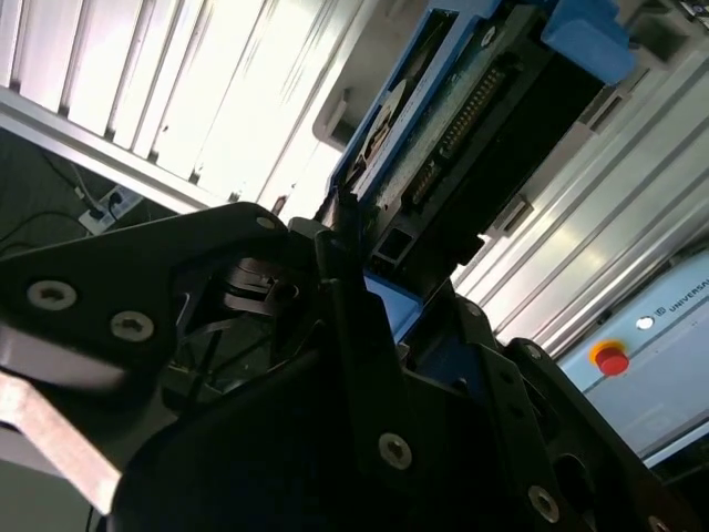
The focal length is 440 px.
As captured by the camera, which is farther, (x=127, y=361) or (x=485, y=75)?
(x=485, y=75)

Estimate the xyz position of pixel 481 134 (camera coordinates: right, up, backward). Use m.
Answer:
(0.032, 0.032, -0.109)

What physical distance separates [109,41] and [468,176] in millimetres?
362

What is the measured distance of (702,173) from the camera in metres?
0.396

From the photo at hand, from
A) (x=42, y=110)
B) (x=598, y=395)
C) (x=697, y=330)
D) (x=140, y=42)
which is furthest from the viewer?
(x=598, y=395)

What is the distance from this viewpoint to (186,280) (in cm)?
8.8

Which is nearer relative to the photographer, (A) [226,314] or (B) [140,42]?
(A) [226,314]

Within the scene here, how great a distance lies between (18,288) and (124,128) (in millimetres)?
375

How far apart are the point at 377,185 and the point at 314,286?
0.171 feet

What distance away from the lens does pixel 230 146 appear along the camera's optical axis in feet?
1.290

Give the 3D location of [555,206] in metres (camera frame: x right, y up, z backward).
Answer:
(0.194, 0.055, -0.417)

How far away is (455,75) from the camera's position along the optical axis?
0.123 m

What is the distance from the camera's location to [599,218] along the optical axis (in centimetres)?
42.2

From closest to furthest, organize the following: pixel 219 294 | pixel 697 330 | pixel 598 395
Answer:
1. pixel 219 294
2. pixel 697 330
3. pixel 598 395

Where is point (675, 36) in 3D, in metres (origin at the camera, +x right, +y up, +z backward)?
(0.226, 0.159, -0.304)

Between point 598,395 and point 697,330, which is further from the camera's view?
point 598,395

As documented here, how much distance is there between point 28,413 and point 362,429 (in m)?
0.049

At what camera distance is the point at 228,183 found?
412 millimetres

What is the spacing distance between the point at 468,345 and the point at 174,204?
0.379 meters

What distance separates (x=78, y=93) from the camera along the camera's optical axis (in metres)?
0.371

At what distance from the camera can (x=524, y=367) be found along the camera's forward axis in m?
0.115

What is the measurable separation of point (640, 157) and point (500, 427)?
407 mm

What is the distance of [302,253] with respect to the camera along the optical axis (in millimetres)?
115
